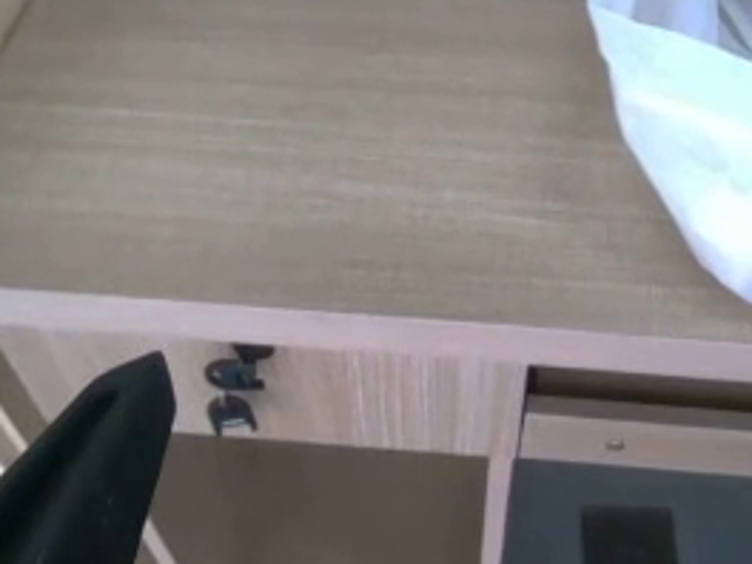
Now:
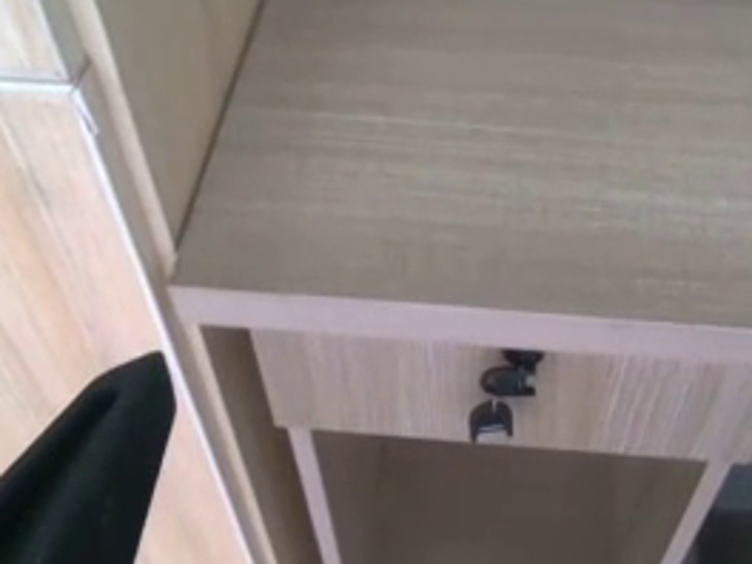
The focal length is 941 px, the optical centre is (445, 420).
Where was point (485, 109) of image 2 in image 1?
[232, 102]
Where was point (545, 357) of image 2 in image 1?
[276, 351]
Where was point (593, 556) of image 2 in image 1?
[461, 553]
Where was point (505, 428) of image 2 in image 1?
[248, 422]
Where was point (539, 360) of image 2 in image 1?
[270, 354]
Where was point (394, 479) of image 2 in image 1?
[265, 476]
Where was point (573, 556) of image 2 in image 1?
[441, 553]
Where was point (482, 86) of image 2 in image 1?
[234, 80]
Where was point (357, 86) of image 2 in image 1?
[108, 80]
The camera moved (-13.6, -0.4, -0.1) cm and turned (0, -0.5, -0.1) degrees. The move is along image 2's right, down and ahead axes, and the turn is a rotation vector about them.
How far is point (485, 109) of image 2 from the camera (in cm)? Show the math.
Match in image 1: (232, 102)
Lens distortion: small
Corrected for the turn = (232, 102) rotated by (0, 0.5, 0.1) degrees = (241, 102)
Parallax in x = 241 − 485 = -244 px
Pixels from centre = 241 − 445 = -204 px
Depth = (focal length × move right − pixels from centre × move ahead) ÷ parallax = (941 × (-13.6) − (-204) × (-0.1)) ÷ (-244) = (-12797.6 − 20.4) ÷ (-244) = -12818 ÷ (-244) = 52.5 cm
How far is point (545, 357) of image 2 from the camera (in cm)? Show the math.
Match in image 1: (276, 351)
Lens distortion: small
Corrected for the turn = (276, 351) rotated by (0, 0.5, 0.1) degrees = (285, 351)
Parallax in x = 285 − 545 = -260 px
Pixels from centre = 285 − 445 = -160 px
Depth = (focal length × move right − pixels from centre × move ahead) ÷ parallax = (941 × (-13.6) − (-160) × (-0.1)) ÷ (-260) = (-12797.6 − 16) ÷ (-260) = -12813.6 ÷ (-260) = 49.3 cm
